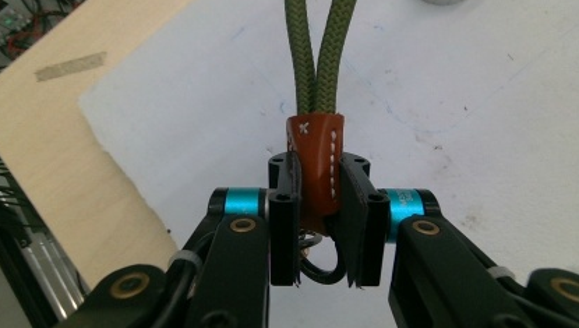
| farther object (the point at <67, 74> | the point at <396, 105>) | the point at <67, 74> |
